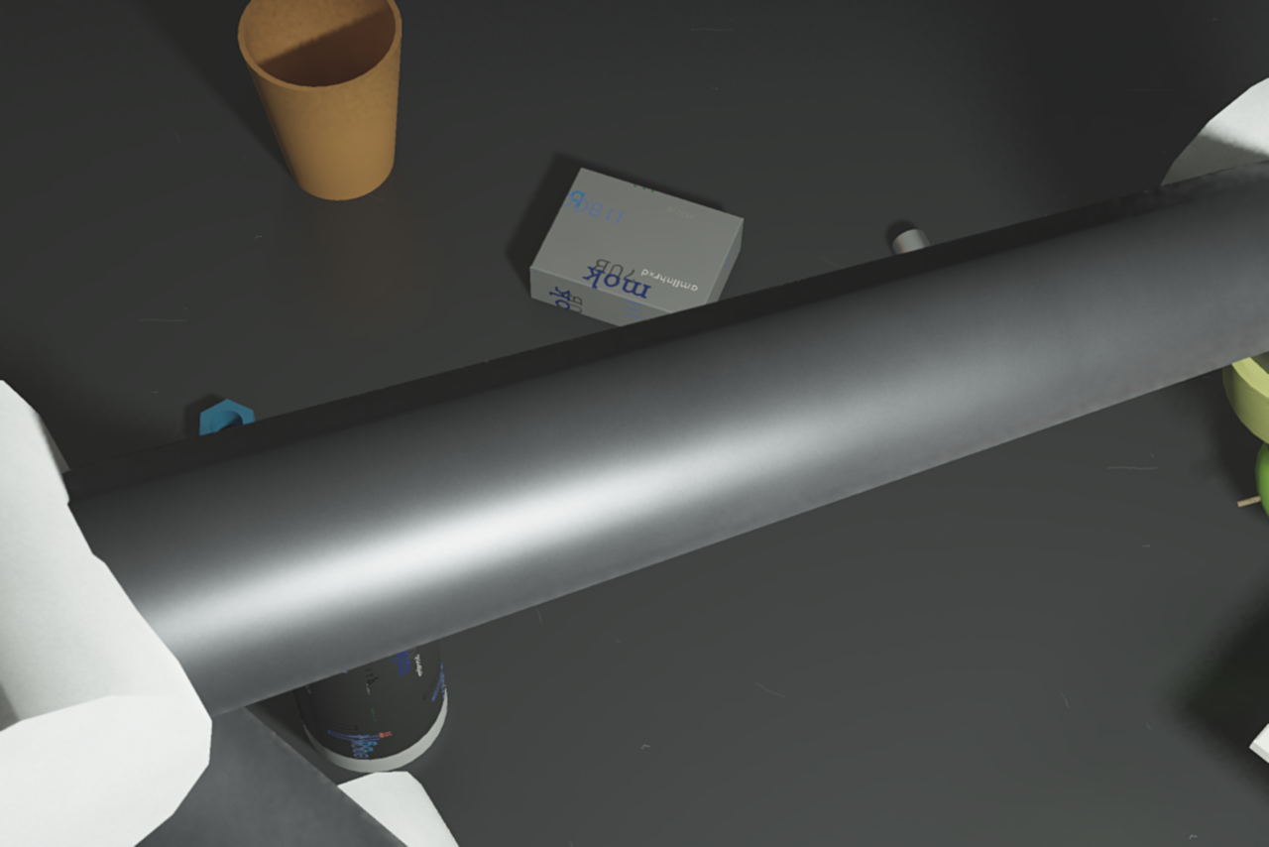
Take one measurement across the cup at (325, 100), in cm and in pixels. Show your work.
Real size ~ 6.9 cm
Endpoints: (261, 100), (397, 100)
Apparent size = 397 - 261 = 136 px
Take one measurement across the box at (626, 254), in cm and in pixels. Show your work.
Real size ~ 9.5 cm
Endpoints: (548, 230), (723, 285)
Apparent size = sqrt((723 - 548)**2 + (285 - 230)**2) = 183 px
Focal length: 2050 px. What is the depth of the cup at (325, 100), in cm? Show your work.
Depth = focal length * real size / apparent size = 2050 * 6.9 / 136 = 104.0 cm
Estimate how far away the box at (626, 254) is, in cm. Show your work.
Depth = focal length * real size / apparent size = 2050 * 9.5 / 183 = 106.4 cm
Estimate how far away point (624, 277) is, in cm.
104.2
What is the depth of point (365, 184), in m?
1.094
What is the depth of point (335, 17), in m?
1.070
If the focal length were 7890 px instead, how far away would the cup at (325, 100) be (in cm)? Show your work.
Depth = focal length * real size / apparent size = 7890 * 6.9 / 136 = 400.3 cm
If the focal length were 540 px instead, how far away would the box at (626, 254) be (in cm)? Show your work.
Depth = focal length * real size / apparent size = 540 * 9.5 / 183 = 28.0 cm
